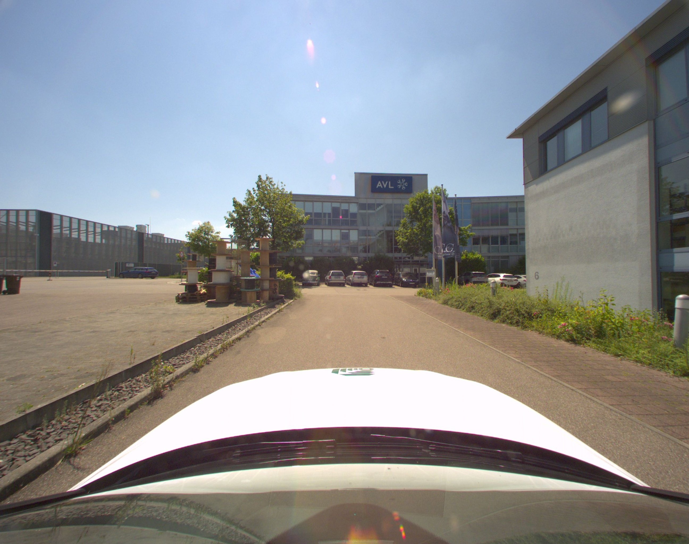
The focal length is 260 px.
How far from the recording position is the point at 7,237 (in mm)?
34744

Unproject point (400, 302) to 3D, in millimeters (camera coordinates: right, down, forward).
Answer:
(2455, 1520, 12439)

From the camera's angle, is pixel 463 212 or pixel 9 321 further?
pixel 463 212

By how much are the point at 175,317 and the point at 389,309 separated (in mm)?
7088

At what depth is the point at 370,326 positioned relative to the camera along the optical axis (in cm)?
699

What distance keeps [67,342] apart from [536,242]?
56.2 ft

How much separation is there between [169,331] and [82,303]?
7.85m

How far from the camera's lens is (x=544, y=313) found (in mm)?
6810

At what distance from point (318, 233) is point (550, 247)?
26159 millimetres

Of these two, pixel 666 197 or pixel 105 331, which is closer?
pixel 105 331

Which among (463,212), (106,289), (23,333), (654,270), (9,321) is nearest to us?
(23,333)

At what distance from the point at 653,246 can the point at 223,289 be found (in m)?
15.4

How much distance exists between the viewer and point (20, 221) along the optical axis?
3485 centimetres

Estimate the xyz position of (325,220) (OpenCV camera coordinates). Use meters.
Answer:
(-3.25, -6.69, 35.21)

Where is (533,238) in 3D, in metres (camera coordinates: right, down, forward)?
(9.47, -1.61, 13.25)

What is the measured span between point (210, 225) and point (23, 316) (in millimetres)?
24977

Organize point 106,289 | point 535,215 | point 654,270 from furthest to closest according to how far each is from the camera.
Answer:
point 106,289 → point 535,215 → point 654,270

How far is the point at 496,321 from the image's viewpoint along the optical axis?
7.63m

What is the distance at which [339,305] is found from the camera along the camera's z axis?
11.4 metres

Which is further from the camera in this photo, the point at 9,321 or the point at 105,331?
the point at 9,321

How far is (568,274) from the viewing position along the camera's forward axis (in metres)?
11.1

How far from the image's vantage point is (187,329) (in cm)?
605

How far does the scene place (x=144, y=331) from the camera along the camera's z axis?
228 inches
